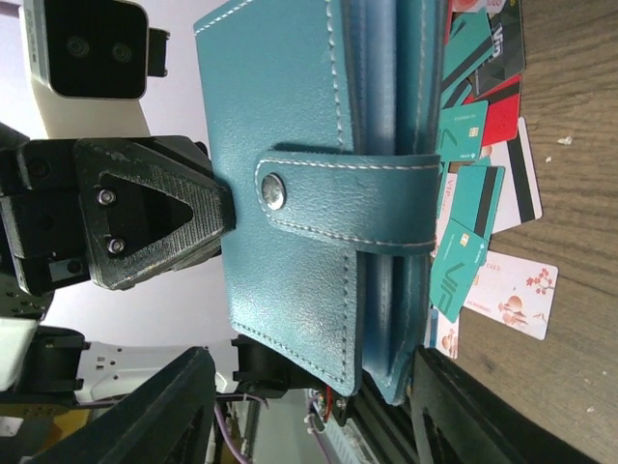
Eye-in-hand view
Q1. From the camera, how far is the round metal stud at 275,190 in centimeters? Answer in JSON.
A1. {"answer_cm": 10}

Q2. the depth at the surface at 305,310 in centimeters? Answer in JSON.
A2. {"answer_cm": 10}

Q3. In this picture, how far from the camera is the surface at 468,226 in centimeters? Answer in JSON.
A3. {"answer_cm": 34}

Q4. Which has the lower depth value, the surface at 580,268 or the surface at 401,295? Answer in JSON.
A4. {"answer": "surface at 401,295"}

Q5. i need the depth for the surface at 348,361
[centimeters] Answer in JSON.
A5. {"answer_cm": 9}

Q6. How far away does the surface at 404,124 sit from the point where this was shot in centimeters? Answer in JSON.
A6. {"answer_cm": 8}

